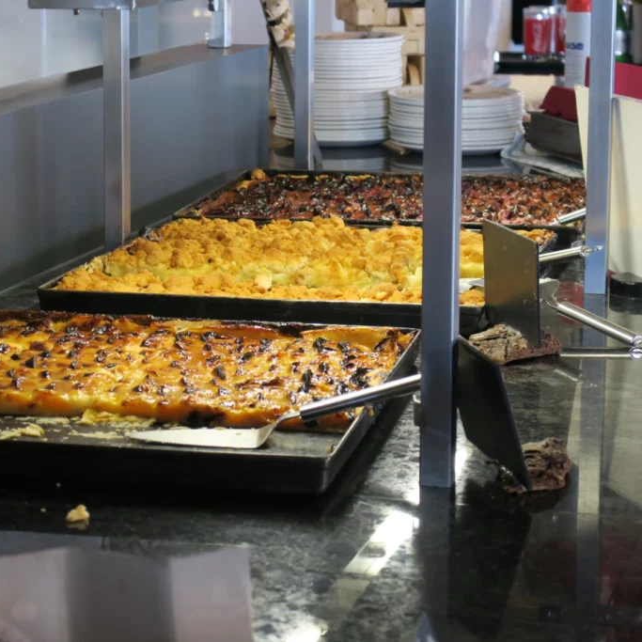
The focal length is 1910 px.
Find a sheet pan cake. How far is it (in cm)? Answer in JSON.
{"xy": [137, 367], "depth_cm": 173.1}
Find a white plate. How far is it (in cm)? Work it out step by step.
Pixel: (467, 94)
Endpoints: (389, 94), (521, 95)
Apparent span = √((521 − 389)² + (95 − 94)²) = 132 px
True span ≈ 21.8 cm
Distance = focal length × true span ÷ apparent span = 1910 × 21.8 ÷ 132 = 315.4 cm
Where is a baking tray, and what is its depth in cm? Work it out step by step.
Pixel: (249, 306)
Endpoints: (38, 294), (561, 268)
Apparent span = √((561 − 38)² + (294 − 268)²) = 524 px
True span ≈ 54.5 cm
Distance = focal length × true span ÷ apparent span = 1910 × 54.5 ÷ 524 = 198.7 cm
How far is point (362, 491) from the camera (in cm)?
155.6
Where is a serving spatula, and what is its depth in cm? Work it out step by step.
Pixel: (471, 409)
Endpoints: (127, 435), (511, 406)
Apparent span = √((511 − 127)² + (435 − 406)²) = 385 px
True span ≈ 30.8 cm
Distance = focal length × true span ÷ apparent span = 1910 × 30.8 ÷ 385 = 152.8 cm
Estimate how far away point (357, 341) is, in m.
1.793
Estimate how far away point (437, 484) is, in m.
1.554
